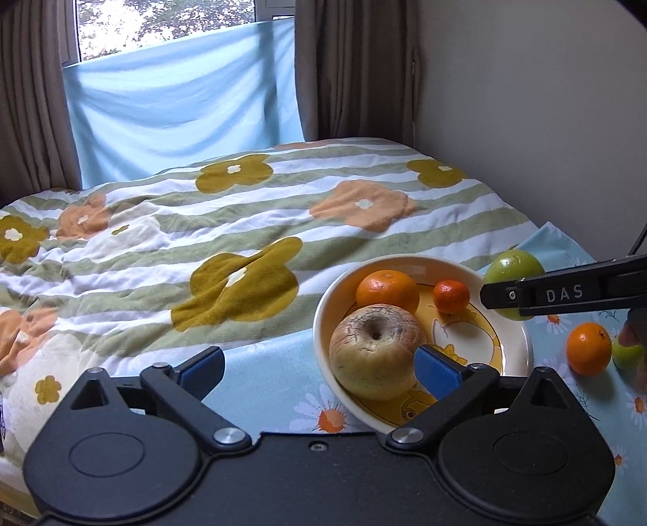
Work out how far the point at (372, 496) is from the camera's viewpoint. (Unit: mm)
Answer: Around 45 mm.
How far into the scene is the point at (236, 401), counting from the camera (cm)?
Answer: Around 23.4 cm.
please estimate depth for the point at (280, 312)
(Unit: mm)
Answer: Around 534 mm.
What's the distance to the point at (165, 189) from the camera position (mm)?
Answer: Around 879 mm.
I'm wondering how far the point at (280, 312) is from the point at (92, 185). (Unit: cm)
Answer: Around 134.0 cm.
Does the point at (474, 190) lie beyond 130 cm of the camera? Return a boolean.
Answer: False
